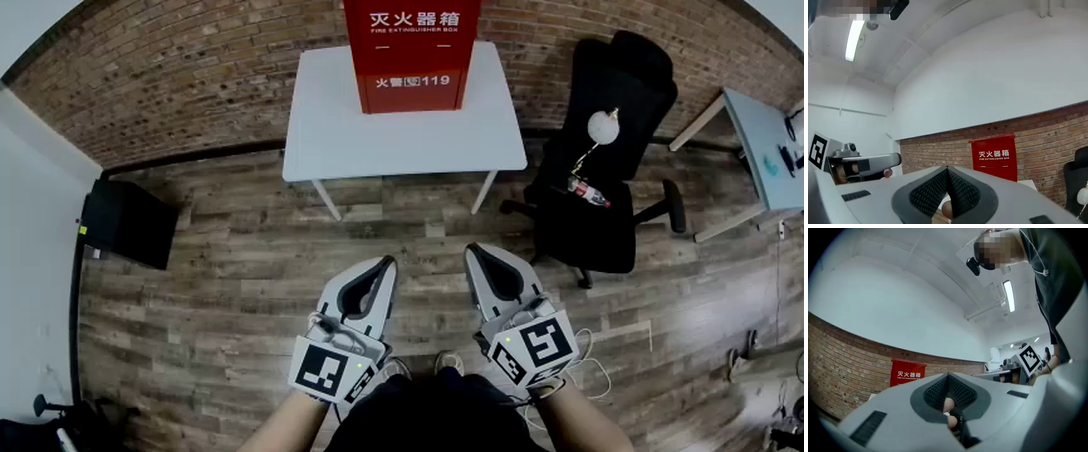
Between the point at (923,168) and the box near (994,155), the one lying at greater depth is the point at (923,168).
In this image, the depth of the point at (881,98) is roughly 2.24 m.
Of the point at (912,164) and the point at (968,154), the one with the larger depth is the point at (912,164).
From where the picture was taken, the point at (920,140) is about 1.67 m away.
